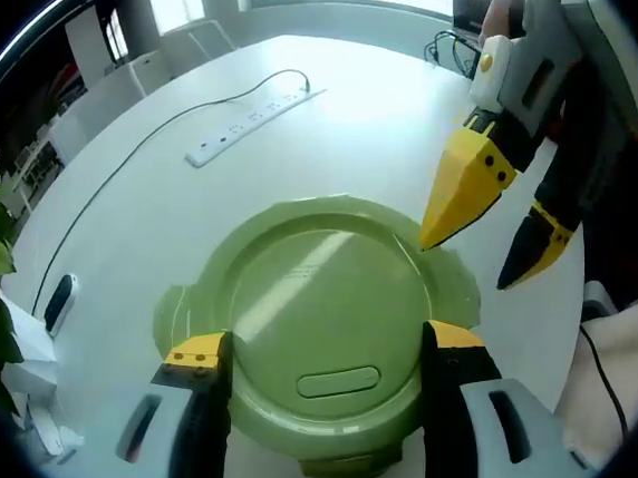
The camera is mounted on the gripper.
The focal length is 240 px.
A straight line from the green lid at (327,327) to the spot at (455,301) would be 3.1 in long.
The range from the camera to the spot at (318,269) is 5.5 in.
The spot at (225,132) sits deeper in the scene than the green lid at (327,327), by 8.5 in.
